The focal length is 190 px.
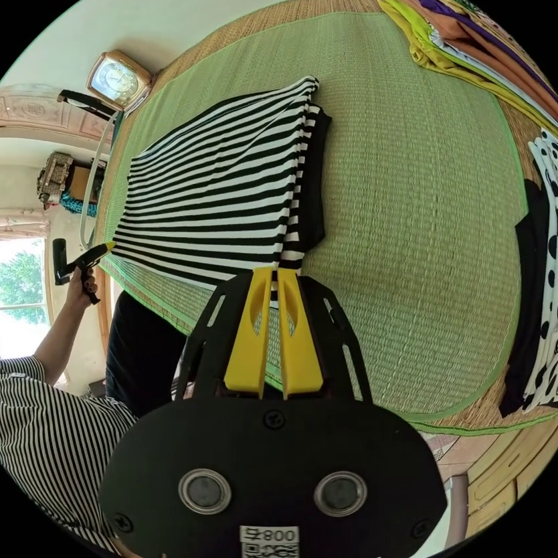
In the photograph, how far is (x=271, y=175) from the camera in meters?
0.208

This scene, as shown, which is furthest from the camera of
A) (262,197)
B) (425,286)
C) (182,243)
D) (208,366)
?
(182,243)

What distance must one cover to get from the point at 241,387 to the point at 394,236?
7.16 inches

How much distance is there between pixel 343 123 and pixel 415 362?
0.919 feet

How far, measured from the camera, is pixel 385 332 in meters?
0.166

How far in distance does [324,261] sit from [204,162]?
0.884ft

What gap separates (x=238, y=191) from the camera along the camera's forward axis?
0.240 meters

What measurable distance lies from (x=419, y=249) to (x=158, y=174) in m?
0.514

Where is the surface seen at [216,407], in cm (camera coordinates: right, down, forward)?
(-1.8, 3.8, 4.6)

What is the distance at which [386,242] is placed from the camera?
16.6 cm

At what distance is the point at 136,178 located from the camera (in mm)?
392

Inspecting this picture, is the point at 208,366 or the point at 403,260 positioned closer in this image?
the point at 208,366

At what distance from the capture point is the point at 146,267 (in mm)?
361

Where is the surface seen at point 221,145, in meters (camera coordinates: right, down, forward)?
(-0.096, -0.223, 0.258)

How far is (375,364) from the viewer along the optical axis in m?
0.169

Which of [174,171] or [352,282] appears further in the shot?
[174,171]

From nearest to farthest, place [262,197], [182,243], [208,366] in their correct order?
[208,366], [262,197], [182,243]

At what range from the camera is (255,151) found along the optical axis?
0.717ft

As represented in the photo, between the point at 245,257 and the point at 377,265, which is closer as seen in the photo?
the point at 377,265

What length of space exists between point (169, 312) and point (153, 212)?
228 millimetres

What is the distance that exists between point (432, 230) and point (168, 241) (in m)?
0.407

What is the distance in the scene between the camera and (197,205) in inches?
11.11

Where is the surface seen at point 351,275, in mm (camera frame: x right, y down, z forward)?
(73, -3, 181)
